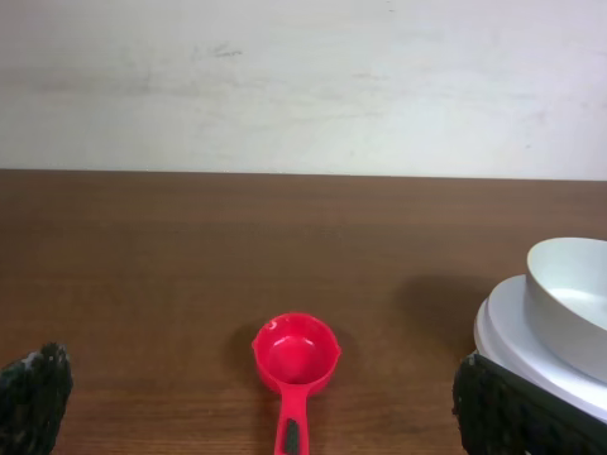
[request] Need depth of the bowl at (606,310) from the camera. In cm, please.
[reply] That's 32.7 centimeters.
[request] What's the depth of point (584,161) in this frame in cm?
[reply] Maybe 65.7 centimeters.
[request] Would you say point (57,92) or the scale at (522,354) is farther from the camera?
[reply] Point (57,92), it's more distant.
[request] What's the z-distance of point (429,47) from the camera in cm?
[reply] 55.3 centimeters from the camera.
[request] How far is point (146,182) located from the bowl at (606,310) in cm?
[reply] It's about 52.3 centimeters.
